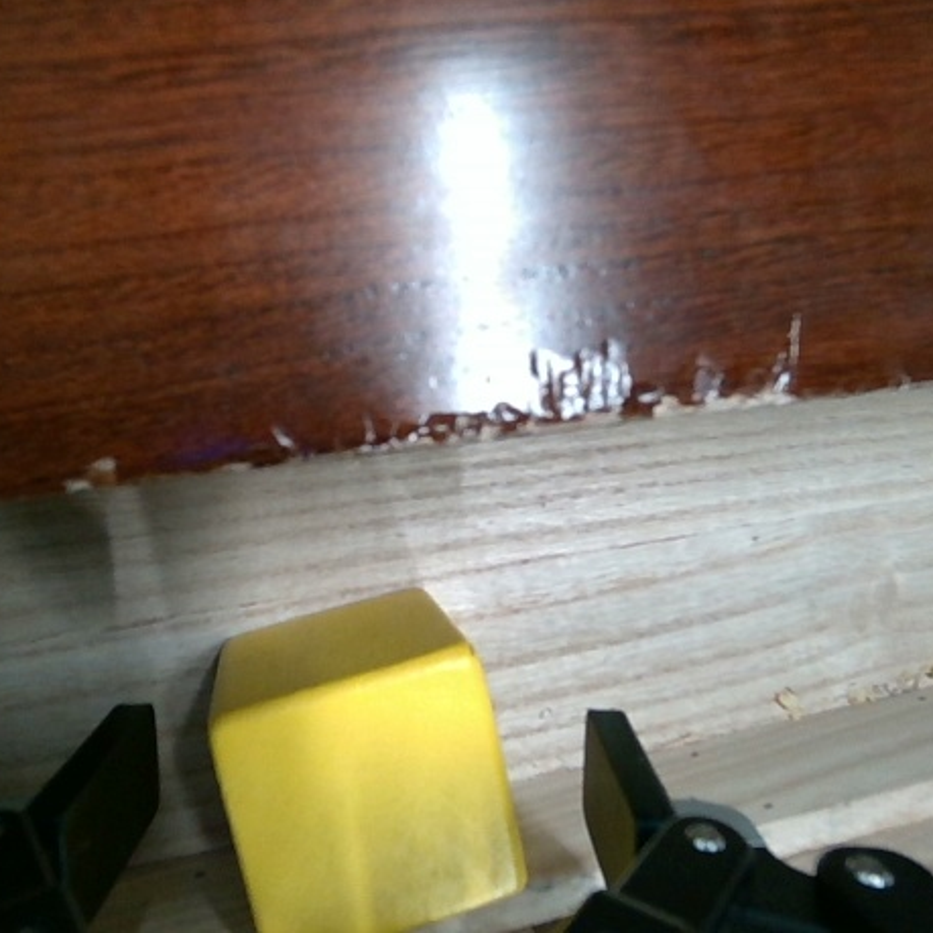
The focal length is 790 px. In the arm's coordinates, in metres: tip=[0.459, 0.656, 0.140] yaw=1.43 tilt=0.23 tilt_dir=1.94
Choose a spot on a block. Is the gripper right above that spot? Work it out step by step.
Block: pixel (356, 728)
Spot straight below the gripper: (378, 734)
Error right in the image ≈ -0.008 m
Error up in the image ≈ 0.012 m
Image right, in the arm's axes = (cos(yaw), sin(yaw)) = (cos(1.43), sin(1.43)) = (0.140, 0.990)
Image up, in the arm's axes = (-sin(yaw), cos(yaw)) = (-0.990, 0.140)
Move = error right * image right + error up * image up = -0.008 * (0.140, 0.990) + 0.012 * (-0.990, 0.140) = (-0.013, -0.006) m
New position = tip + move = (0.459, 0.656) + (-0.013, -0.006) = (0.446, 0.650) m
Length of the move = sqrt((-0.013)^2 + (-0.006)^2) = 0.014 m
Lined up (within 0.02 m)? 0.014 < 0.02, so yes
